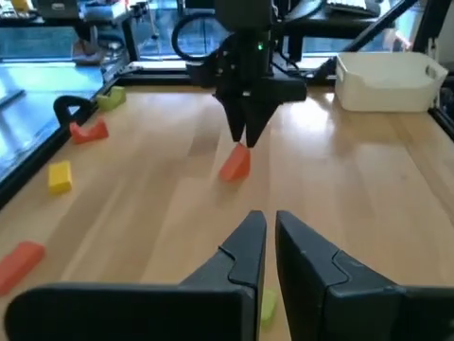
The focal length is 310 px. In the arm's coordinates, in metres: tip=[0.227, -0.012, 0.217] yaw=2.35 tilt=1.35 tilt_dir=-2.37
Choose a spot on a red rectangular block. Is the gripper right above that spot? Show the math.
Red rectangular block: pixel (8, 273)
Spot straight below the gripper: below the image
Gap right in the image ≈ -0.270 m
Gap up in the image ≈ 0.142 m
Image right, in the arm's axes = (cos(yaw), sin(yaw)) = (cos(2.35), sin(2.35)) = (-0.703, 0.711)
Image up, in the arm's axes = (-sin(yaw), cos(yaw)) = (-0.711, -0.703)
Move = gap right × image right + gap up × image up = -0.270 × (-0.703, 0.711) + 0.142 × (-0.711, -0.703) = (0.089, -0.292) m
Target = tip + move = (0.227, -0.012) + (0.089, -0.292) = (0.316, -0.304) m
Length of the move = √(0.089² + (-0.292)²) = 0.305 m
Lined up (within 0.02 m)? 0.305 ≥ 0.02, so no
